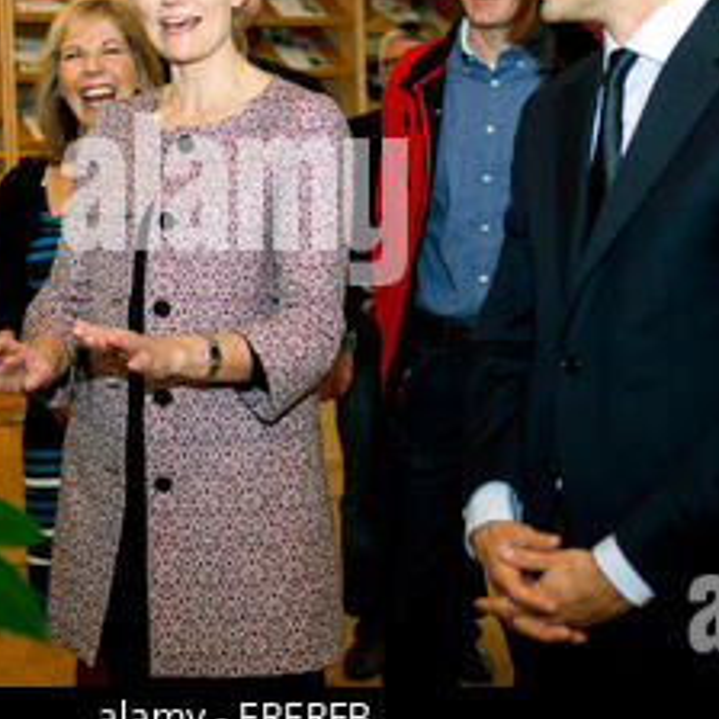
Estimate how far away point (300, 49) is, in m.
7.375
